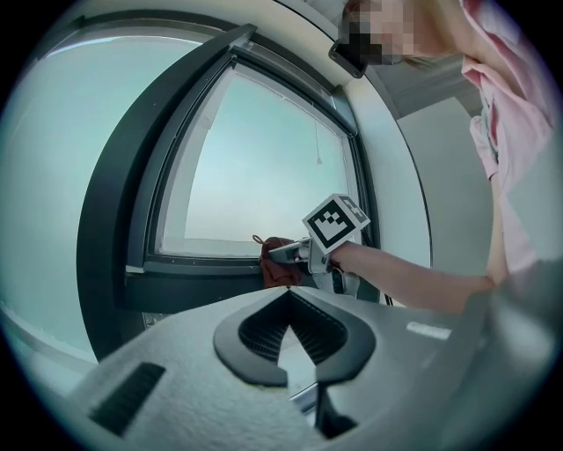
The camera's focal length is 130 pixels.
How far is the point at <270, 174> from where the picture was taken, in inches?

Approximately 16.1 in

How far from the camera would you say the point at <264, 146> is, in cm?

Approximately 41.1 cm

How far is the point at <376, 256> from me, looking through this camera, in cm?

Approximately 17.3 cm

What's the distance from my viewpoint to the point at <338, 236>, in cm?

Approximately 17.3 cm

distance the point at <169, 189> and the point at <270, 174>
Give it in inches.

Approximately 11.2 in

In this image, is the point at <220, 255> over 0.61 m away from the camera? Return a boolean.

False

